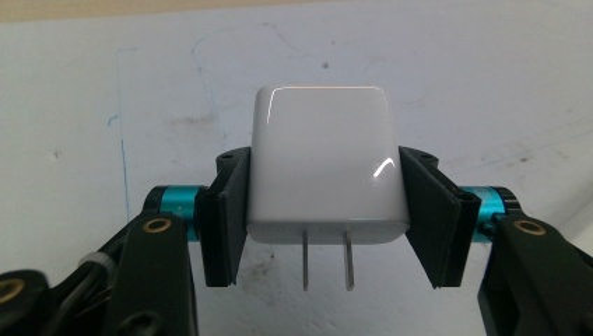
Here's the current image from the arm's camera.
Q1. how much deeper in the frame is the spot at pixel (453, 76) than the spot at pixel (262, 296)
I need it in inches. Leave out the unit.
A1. 4.4

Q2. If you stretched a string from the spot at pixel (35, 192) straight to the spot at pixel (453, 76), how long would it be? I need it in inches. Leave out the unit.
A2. 11.3

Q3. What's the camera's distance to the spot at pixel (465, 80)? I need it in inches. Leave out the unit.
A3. 9.6

